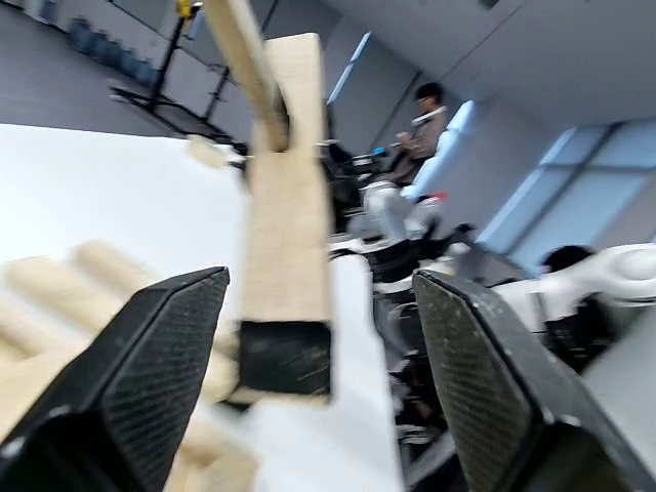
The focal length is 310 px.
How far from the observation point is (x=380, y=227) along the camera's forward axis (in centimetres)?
32.6

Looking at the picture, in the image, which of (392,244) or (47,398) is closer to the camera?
(47,398)

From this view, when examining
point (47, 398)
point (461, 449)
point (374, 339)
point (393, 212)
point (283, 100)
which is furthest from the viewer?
point (374, 339)

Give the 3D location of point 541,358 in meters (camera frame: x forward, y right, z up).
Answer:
(0.056, 0.039, -0.017)

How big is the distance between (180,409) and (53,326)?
0.263 m

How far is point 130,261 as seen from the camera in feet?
1.096

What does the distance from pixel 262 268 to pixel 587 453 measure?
0.161 m

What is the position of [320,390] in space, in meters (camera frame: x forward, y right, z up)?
(0.158, -0.004, -0.065)

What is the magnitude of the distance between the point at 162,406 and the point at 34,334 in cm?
23.6

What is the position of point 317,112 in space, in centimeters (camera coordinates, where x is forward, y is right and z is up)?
(22.1, -0.8, 10.7)

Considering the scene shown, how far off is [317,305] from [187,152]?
90.3cm

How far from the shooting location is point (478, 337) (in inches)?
2.48

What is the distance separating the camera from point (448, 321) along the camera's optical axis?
75 millimetres

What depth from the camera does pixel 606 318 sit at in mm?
290

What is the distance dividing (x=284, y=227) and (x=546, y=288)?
0.303 m

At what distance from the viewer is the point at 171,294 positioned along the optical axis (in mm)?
70

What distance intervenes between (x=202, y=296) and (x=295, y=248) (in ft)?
0.343

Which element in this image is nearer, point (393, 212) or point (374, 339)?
point (393, 212)

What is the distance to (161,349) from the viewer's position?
0.211 ft

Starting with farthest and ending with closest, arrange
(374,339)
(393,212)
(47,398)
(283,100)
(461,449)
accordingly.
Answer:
1. (374,339)
2. (393,212)
3. (283,100)
4. (461,449)
5. (47,398)

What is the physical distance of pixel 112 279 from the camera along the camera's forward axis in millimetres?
319

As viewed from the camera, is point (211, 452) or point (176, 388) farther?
point (211, 452)

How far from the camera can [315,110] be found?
222mm
